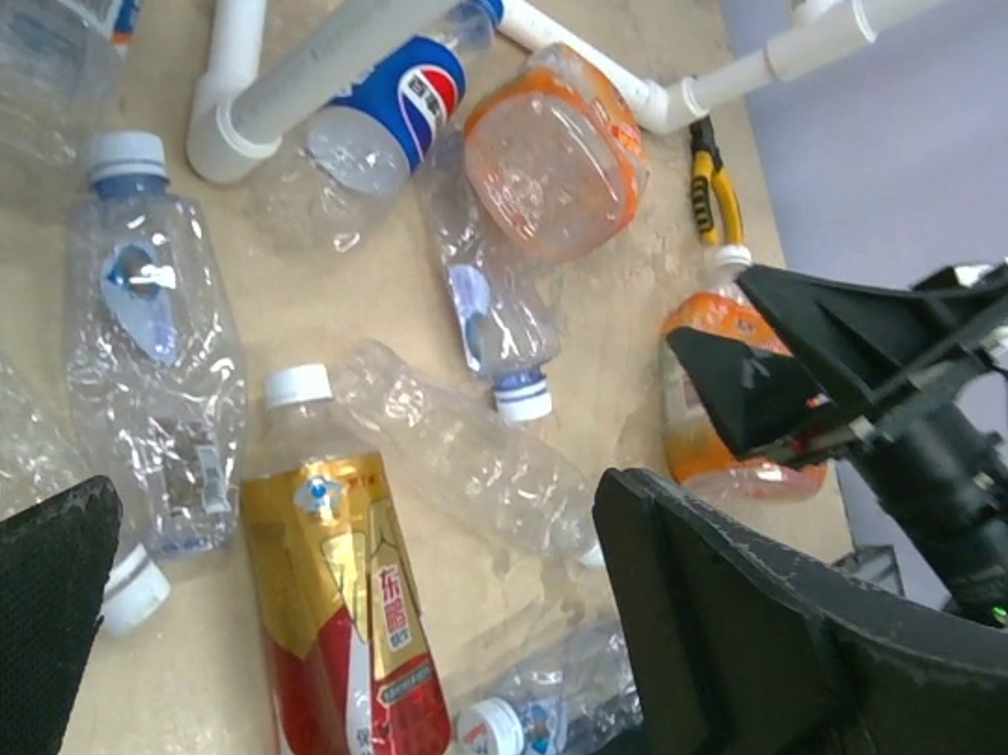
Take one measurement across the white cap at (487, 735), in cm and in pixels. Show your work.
True size ≈ 3.4 cm
Edges: (461, 749), (519, 720)
Size in the image = sqrt((519 - 461)^2 + (749 - 720)^2) = 65 px
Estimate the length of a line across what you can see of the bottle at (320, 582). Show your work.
True size ≈ 6.7 cm
Edges: (258, 592), (409, 568)
Size in the image = sqrt((409 - 258)^2 + (592 - 568)^2) = 153 px
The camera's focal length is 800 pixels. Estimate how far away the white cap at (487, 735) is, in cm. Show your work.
Depth = focal length * true size / size in the image = 800 * 3.4 / 65 = 41.8 cm
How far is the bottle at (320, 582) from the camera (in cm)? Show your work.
Depth = focal length * true size / size in the image = 800 * 6.7 / 153 = 35.0 cm
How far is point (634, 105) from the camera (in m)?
0.621
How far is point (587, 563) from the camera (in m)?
0.485
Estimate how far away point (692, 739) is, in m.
0.105
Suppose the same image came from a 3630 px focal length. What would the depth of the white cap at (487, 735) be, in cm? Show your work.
Depth = focal length * true size / size in the image = 3630 * 3.4 / 65 = 189.9 cm
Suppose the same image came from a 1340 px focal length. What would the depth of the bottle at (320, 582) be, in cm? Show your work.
Depth = focal length * true size / size in the image = 1340 * 6.7 / 153 = 58.7 cm
